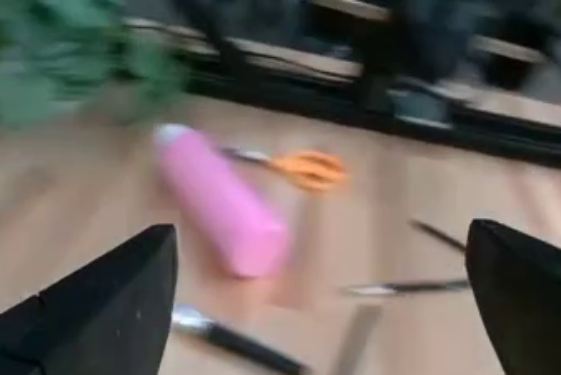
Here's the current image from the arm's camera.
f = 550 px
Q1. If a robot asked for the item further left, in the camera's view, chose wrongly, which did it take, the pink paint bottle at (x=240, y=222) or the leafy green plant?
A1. the pink paint bottle

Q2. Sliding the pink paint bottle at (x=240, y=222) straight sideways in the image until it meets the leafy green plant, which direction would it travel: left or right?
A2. left

